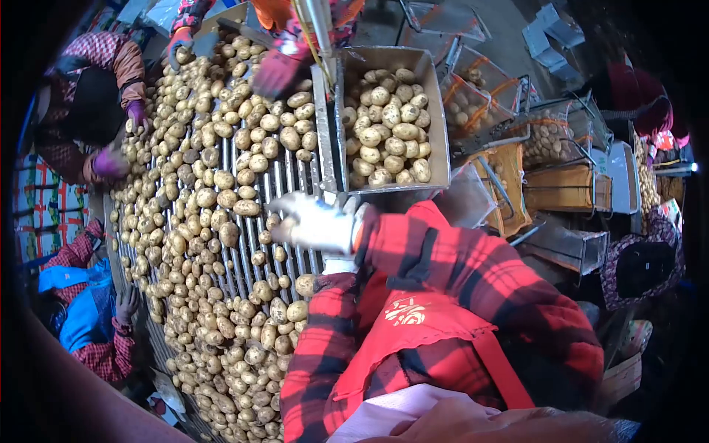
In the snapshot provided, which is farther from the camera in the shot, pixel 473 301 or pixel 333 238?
pixel 333 238

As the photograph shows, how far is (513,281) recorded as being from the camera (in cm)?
21.3

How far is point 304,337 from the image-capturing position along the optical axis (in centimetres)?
36.1

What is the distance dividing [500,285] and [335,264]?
0.29 m

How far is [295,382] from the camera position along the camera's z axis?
298mm

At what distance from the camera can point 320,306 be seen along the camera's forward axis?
1.256 ft

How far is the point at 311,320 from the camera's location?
39.3 cm

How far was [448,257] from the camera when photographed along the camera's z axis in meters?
0.30

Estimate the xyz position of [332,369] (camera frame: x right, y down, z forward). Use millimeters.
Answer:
(-40, 243, 334)

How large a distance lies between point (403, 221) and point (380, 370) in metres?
0.20

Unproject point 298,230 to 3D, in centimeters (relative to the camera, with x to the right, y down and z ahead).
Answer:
(-8.6, 0.4, 33.5)

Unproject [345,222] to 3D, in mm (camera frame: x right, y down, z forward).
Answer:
(-14, -8, 325)

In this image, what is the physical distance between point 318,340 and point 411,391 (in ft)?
0.79

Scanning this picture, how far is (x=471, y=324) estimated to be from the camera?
21.8 cm

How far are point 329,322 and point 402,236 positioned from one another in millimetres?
203

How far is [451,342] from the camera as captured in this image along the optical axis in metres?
0.20

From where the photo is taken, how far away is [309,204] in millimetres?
346

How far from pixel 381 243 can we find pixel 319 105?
35.3 cm

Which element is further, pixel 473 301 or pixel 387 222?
pixel 387 222

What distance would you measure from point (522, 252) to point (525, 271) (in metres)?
1.22
